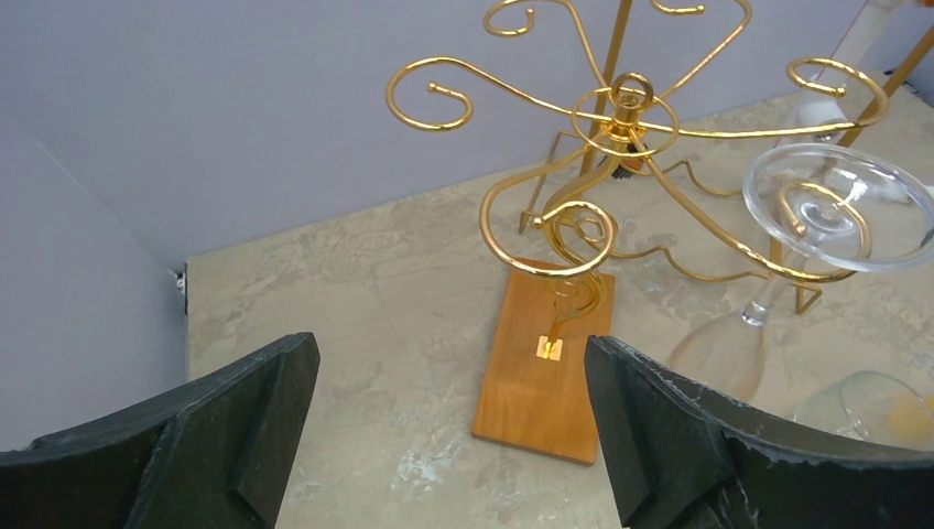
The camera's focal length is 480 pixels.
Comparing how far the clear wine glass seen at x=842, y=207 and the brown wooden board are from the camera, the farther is the brown wooden board.
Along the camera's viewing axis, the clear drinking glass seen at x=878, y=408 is 15 in out.
